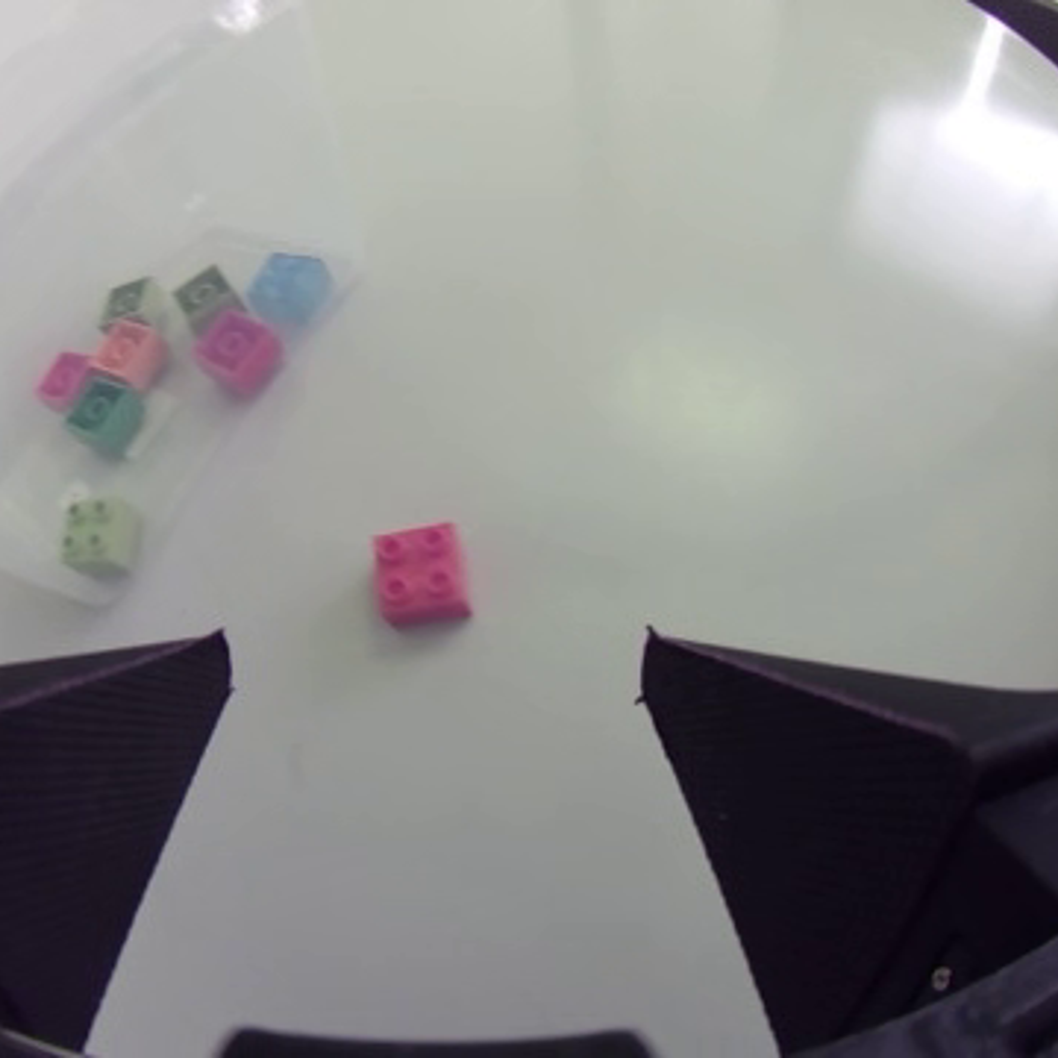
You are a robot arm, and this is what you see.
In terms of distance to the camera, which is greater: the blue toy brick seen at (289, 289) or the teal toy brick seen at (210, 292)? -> blue toy brick
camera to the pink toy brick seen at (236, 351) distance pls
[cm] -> 29.8
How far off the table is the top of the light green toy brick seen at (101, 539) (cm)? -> 5.0
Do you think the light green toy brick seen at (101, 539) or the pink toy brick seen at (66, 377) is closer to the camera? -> pink toy brick
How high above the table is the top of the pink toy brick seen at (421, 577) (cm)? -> 2.3
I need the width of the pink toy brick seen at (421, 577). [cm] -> 3.1
